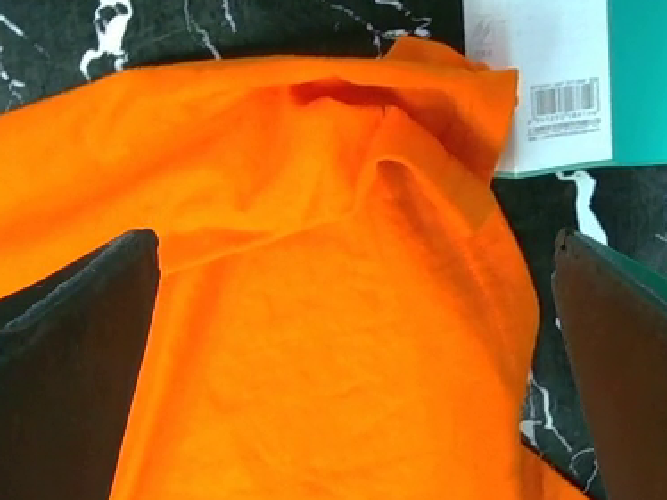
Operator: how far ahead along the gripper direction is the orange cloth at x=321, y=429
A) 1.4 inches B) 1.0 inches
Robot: B
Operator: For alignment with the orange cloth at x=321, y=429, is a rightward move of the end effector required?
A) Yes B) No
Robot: B
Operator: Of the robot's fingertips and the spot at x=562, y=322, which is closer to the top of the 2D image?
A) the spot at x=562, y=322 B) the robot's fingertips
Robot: B
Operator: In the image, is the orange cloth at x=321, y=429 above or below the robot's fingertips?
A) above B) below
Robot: B
